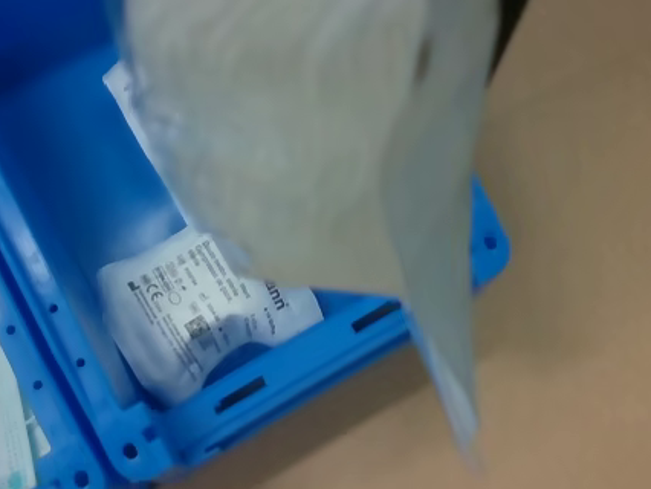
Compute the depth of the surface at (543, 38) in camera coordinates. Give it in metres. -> approx. 0.487m
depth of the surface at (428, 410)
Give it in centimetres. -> approx. 40.5cm
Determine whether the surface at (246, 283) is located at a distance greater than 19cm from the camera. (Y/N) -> Y
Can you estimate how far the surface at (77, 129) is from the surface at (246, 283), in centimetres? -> approx. 12.3cm
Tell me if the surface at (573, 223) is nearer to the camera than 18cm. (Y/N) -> N
